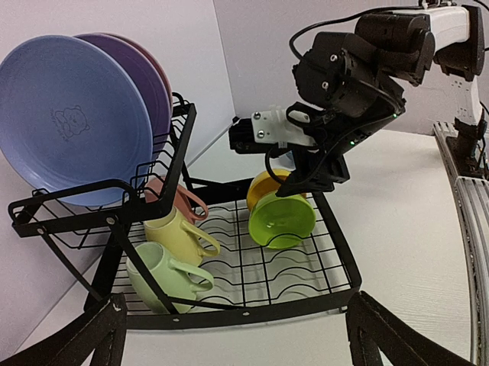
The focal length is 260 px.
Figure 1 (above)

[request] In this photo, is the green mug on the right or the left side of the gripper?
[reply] Left.
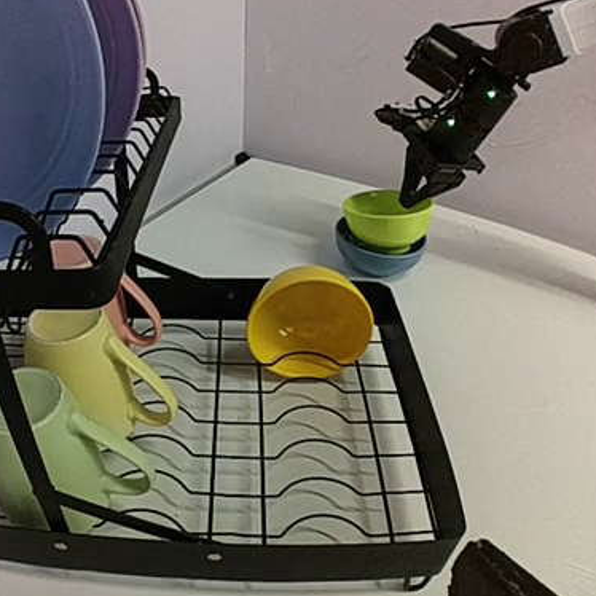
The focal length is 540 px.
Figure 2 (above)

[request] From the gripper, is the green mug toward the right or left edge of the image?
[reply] Left.
